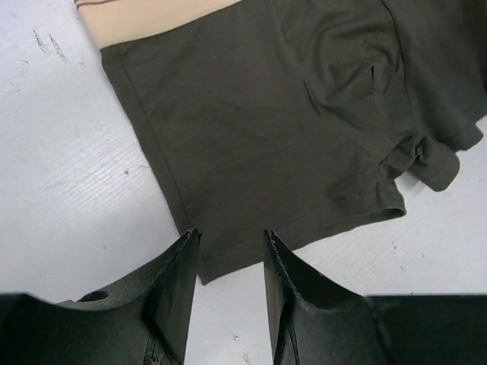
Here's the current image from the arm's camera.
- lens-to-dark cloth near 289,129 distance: 227 millimetres
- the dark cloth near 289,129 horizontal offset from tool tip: 40 millimetres right
